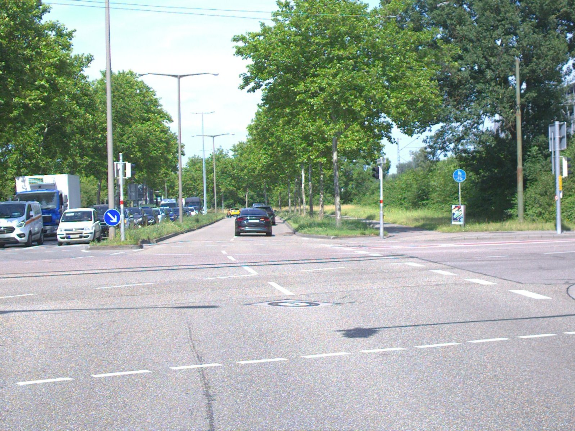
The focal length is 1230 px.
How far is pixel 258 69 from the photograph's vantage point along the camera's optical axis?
59250mm

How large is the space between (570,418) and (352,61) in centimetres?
5007

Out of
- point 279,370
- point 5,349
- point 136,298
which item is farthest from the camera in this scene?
point 136,298

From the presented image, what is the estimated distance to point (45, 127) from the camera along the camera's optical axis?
2925 inches

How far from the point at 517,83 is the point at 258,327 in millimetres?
55898

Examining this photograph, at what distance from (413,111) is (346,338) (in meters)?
45.1

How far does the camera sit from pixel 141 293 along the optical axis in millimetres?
19084

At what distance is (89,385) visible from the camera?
32.0ft

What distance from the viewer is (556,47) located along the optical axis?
63.1m

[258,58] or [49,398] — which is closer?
[49,398]

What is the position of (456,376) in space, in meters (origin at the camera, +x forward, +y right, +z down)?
(10.24, 1.41, 1.33)

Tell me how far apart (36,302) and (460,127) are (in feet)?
164

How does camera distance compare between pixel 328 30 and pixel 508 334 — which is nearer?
pixel 508 334

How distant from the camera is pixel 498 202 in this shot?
248 feet

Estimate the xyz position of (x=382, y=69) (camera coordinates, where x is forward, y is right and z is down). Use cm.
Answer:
(5614, 433, -662)

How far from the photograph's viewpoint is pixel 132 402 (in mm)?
8917

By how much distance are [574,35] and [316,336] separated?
52207 mm

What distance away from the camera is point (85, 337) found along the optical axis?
1311cm

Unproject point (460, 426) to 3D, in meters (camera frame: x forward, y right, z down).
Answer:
(8.09, 1.14, 1.37)

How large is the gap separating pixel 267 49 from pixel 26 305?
42783 millimetres

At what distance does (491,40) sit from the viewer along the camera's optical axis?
208ft

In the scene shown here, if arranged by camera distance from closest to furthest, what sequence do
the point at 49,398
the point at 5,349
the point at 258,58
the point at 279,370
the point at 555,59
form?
the point at 49,398 < the point at 279,370 < the point at 5,349 < the point at 258,58 < the point at 555,59

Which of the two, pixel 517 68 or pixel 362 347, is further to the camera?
pixel 517 68
